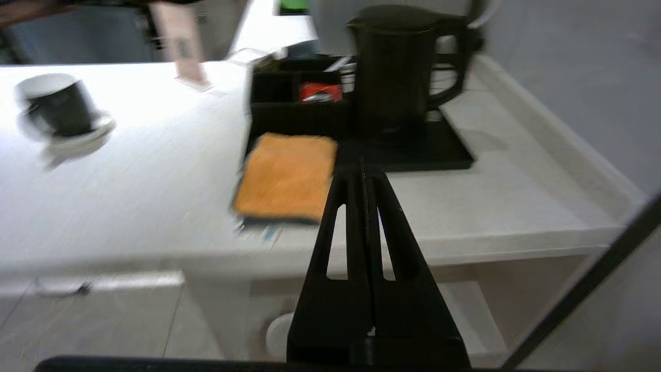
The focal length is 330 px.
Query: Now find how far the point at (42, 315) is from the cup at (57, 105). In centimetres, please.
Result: 112.1
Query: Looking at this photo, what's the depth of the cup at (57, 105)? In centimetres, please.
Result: 50.8
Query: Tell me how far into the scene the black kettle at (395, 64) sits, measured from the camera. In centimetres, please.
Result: 46.4
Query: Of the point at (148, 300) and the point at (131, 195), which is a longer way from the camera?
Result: point at (148, 300)
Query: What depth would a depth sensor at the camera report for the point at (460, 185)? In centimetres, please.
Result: 48.3
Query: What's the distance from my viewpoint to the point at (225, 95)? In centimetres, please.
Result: 66.7
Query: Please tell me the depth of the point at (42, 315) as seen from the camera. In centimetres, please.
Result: 121.9
